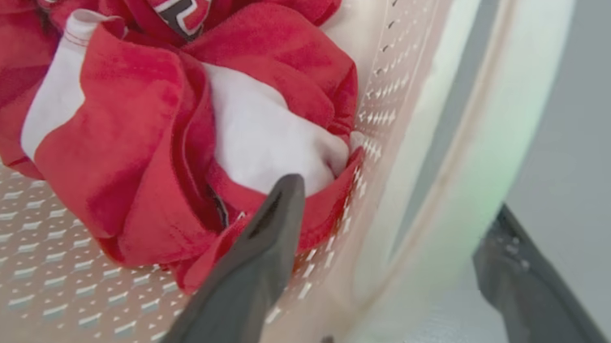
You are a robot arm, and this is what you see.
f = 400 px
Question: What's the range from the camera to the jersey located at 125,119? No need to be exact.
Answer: Roughly 7 inches from the viewpoint.

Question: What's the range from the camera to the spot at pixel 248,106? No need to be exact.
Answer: Roughly 6 inches from the viewpoint.

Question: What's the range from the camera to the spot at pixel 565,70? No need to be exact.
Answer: Roughly 9 inches from the viewpoint.

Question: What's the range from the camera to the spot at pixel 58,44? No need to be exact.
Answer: Roughly 8 inches from the viewpoint.

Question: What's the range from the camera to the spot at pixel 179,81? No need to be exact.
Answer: Roughly 6 inches from the viewpoint.

